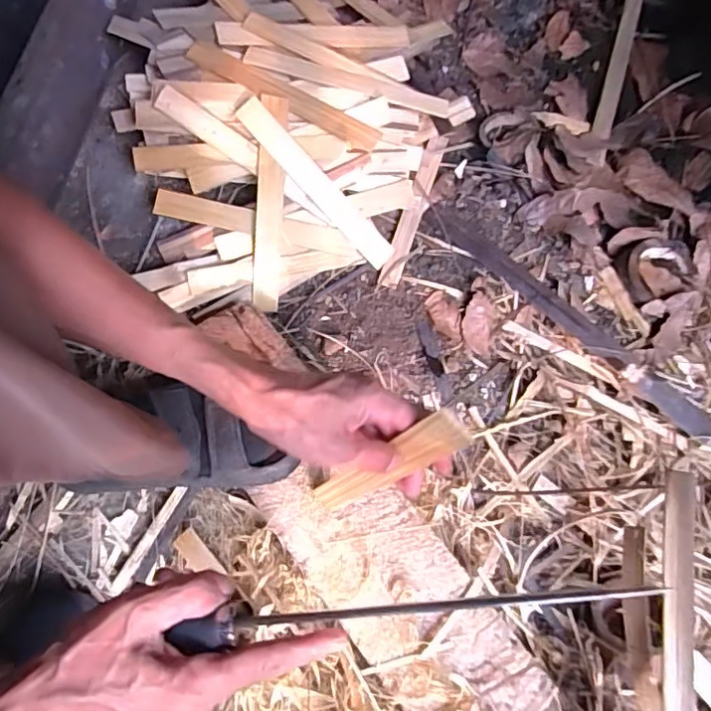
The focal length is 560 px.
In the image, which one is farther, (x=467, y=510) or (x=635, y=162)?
(x=635, y=162)

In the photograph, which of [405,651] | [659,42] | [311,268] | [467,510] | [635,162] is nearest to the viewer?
[405,651]

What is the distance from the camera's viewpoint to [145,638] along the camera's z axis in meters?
0.275

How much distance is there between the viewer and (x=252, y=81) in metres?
0.603

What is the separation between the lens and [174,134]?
0.602 meters

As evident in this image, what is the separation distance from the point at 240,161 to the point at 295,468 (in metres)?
0.334

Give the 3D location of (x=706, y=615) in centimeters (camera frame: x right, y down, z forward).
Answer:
(32.0, 24.0, 56.3)

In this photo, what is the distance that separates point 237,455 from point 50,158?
0.365 m

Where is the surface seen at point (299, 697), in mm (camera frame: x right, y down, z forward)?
(-49, 290, 475)

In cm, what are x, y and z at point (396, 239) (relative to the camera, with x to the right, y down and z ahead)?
(4.5, -13.7, 67.4)

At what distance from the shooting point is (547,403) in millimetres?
631

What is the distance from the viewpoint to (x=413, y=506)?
0.543m

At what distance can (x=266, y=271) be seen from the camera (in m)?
0.624

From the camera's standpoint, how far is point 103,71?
0.611m

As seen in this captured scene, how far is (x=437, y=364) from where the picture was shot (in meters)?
0.629

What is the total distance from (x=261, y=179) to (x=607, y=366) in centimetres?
42.9

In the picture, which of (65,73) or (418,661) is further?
(65,73)

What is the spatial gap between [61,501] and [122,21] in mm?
526

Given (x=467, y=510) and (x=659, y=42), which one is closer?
(x=467, y=510)

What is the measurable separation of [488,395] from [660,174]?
0.355 m

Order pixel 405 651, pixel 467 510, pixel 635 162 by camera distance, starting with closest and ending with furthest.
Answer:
pixel 405 651 < pixel 467 510 < pixel 635 162

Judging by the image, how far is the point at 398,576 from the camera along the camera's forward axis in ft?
1.712

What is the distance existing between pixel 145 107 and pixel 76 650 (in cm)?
52.1
